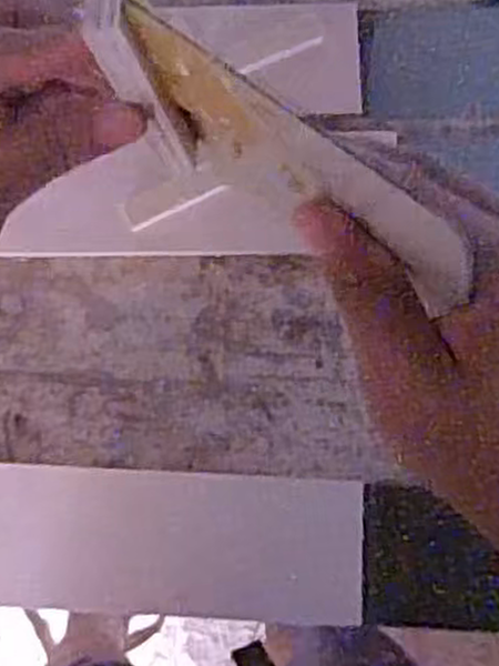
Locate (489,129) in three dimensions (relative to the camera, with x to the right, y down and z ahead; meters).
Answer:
(0.179, -0.151, 0.623)

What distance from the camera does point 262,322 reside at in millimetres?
605

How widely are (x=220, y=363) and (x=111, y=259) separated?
0.350ft

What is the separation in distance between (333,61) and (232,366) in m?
0.238

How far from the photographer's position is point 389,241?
609 millimetres

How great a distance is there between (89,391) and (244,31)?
291 mm

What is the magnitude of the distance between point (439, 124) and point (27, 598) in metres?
0.448

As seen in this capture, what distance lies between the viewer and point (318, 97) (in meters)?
0.619

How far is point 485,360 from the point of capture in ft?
1.972

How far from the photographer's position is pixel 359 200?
60.6cm

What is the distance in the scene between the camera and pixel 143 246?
60.4 cm

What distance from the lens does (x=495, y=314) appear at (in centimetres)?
60.8

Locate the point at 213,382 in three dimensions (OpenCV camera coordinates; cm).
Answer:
(-2.5, 3.3, 60.3)

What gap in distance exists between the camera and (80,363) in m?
0.605

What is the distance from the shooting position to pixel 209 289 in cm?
60.7

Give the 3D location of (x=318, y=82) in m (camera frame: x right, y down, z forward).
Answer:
(0.052, -0.187, 0.620)

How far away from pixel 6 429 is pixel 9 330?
6.8 centimetres

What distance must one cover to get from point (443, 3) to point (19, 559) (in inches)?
20.19
